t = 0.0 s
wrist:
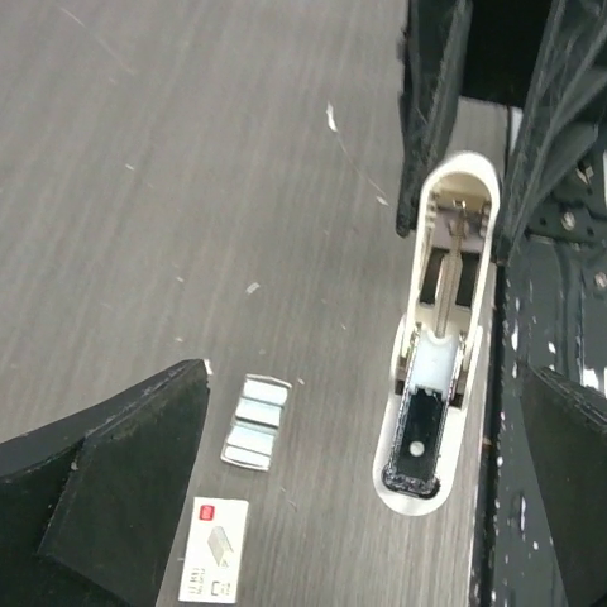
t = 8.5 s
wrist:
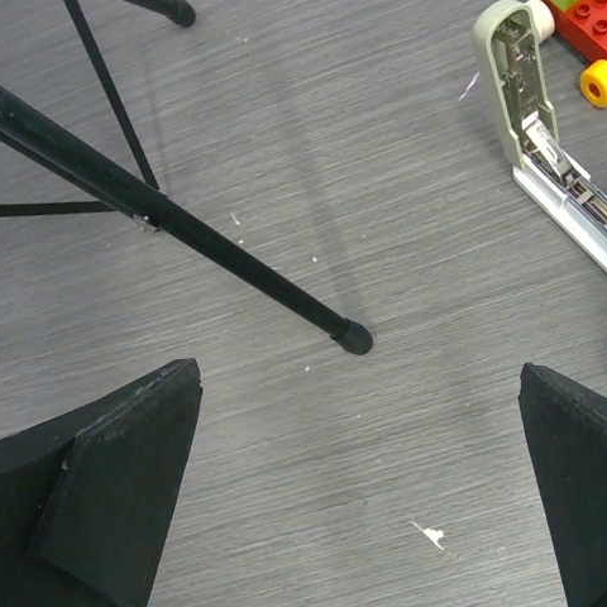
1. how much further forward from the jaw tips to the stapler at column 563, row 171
around 18.1 centimetres
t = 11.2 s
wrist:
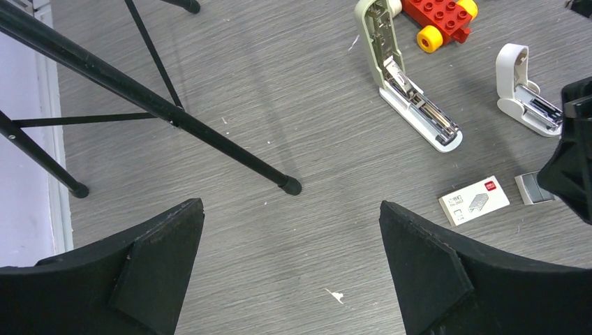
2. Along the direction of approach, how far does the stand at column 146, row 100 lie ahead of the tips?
around 9.1 centimetres
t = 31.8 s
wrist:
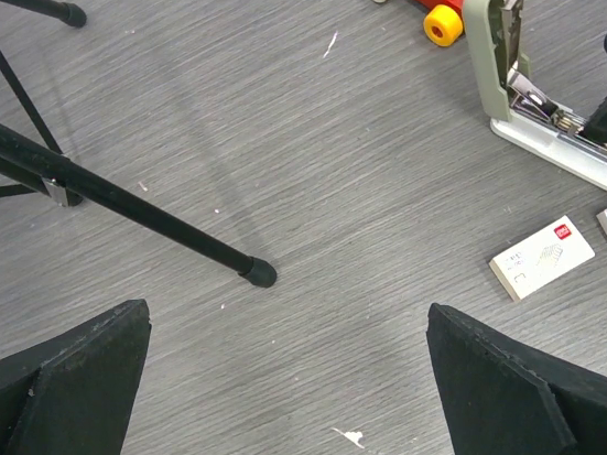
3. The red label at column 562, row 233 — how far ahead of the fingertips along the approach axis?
around 12.0 centimetres
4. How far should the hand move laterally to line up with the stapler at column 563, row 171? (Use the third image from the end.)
11.8 centimetres to the right
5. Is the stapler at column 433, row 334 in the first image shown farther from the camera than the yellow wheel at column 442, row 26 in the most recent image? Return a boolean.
false
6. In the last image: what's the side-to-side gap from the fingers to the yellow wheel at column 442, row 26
11.0 centimetres to the right
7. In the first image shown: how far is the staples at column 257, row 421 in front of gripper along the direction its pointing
around 8.3 centimetres
